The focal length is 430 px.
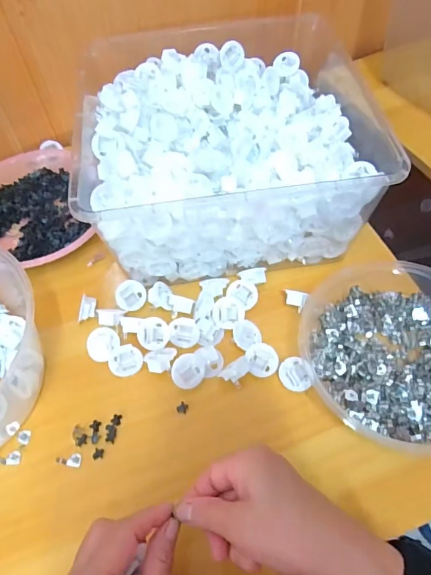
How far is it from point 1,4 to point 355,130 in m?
0.42

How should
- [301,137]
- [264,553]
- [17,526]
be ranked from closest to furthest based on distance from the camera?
[264,553] → [17,526] → [301,137]

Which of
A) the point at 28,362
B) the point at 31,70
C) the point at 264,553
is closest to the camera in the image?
the point at 264,553

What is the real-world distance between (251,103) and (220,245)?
0.21 m

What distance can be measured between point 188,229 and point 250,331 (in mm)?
121

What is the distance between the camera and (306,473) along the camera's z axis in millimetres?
373

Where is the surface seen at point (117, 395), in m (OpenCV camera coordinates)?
(-0.095, 0.105, 0.419)

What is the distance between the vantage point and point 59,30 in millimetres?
536

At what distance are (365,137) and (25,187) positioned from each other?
42.5 cm

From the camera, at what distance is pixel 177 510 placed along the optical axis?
0.31 metres

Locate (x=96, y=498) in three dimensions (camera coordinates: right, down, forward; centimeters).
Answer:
(-10.3, 18.2, 37.3)

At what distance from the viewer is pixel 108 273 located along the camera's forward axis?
51.4 cm

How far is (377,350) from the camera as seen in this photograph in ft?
1.40

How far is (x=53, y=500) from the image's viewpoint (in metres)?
0.37

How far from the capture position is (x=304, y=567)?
0.818ft

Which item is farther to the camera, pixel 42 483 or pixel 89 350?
pixel 89 350

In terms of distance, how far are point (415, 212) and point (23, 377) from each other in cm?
100.0

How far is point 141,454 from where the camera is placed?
1.278 ft

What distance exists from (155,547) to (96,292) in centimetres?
29.2

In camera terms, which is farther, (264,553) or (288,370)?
(288,370)

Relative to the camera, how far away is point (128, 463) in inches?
15.21

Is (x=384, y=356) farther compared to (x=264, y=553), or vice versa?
(x=384, y=356)

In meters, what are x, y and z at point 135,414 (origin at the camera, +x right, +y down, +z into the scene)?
(-0.076, 0.120, 0.409)
